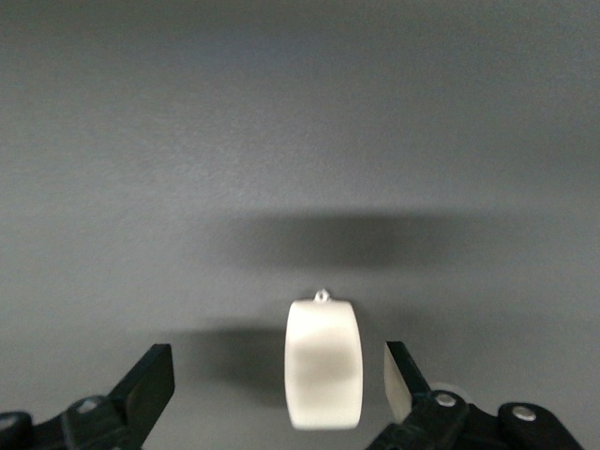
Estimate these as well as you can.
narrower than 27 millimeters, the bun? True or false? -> false
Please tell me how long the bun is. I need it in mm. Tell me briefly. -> About 69 millimeters.
